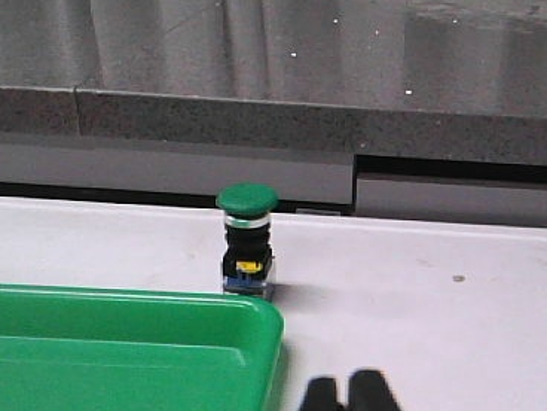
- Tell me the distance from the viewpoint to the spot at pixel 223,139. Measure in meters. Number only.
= 0.606
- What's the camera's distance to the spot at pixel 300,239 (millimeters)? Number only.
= 582
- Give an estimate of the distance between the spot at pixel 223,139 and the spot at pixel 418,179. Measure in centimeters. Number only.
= 16.5
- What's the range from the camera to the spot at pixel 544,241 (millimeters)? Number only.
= 564
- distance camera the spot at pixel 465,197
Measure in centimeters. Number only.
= 59.9
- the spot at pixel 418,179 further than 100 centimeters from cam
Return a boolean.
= False
